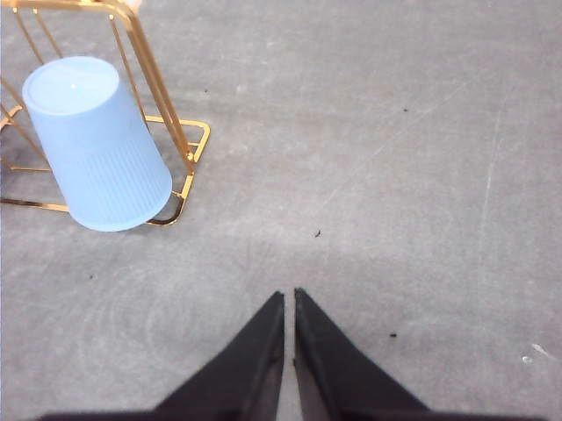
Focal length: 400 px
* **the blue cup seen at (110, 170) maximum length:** 12 cm.
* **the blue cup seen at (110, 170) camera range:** 27 cm.
